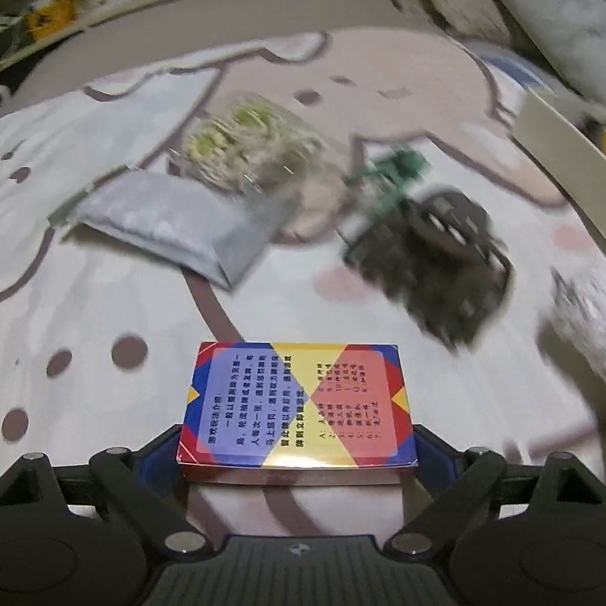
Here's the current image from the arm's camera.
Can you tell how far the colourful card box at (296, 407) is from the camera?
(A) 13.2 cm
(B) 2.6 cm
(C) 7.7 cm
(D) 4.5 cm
(A)
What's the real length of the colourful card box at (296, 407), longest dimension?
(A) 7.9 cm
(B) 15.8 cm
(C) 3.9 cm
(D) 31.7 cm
(A)
